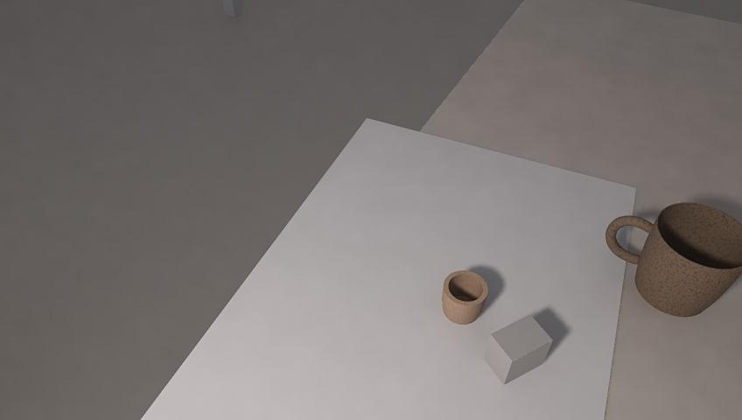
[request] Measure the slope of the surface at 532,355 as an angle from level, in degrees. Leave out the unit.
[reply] 89
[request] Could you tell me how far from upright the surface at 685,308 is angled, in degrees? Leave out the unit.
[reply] 9
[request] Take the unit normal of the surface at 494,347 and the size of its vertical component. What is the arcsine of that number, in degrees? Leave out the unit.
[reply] 1
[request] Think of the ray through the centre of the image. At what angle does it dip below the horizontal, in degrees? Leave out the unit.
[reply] 45
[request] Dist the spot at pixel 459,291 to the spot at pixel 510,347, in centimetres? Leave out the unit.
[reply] 9.2
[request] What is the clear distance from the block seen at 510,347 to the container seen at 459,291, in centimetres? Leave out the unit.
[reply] 3.3
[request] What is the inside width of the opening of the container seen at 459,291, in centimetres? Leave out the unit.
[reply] 3.2
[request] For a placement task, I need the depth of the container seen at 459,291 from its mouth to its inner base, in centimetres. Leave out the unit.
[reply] 3.1
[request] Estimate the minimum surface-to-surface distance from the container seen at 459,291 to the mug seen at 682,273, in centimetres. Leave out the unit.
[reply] 14.0
